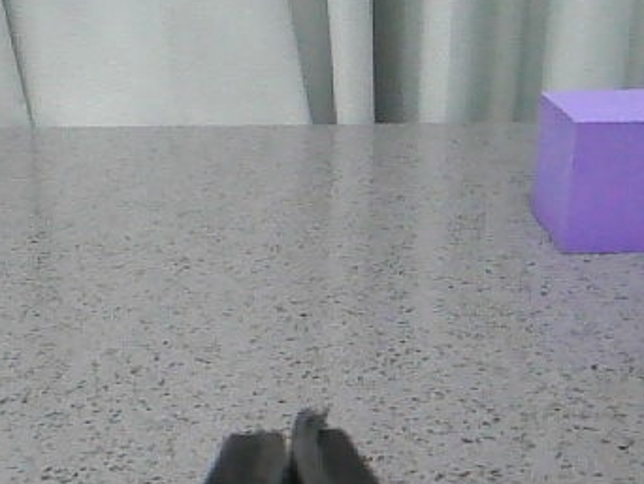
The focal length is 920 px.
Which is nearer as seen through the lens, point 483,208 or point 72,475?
point 72,475

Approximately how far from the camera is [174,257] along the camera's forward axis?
0.417 meters

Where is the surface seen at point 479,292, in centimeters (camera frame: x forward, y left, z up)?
(37.8, -6.4, -2.1)

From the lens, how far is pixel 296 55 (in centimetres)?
63.7

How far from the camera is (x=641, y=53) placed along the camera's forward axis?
0.671 meters

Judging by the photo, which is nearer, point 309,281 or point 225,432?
point 225,432

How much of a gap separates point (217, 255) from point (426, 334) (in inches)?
4.67

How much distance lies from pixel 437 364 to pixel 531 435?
0.164 ft

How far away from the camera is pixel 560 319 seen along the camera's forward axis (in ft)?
1.159

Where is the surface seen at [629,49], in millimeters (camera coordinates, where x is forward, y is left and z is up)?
(652, -210, 131)

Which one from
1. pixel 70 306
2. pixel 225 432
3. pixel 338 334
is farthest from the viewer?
pixel 70 306

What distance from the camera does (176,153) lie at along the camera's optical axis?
1.897 feet

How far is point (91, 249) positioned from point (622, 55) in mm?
399

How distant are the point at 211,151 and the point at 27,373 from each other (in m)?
0.285

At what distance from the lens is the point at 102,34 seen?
2.070 ft

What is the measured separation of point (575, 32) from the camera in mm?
632

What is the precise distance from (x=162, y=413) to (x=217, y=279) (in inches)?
4.27

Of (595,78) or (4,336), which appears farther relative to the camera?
(595,78)

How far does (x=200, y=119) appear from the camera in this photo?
647mm

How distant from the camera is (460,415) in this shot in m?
0.290

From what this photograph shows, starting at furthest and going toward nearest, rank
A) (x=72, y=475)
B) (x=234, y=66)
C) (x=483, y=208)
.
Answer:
1. (x=234, y=66)
2. (x=483, y=208)
3. (x=72, y=475)

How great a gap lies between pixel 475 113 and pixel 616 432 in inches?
16.56

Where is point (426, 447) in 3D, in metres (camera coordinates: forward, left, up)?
(0.274, -0.031, -0.061)
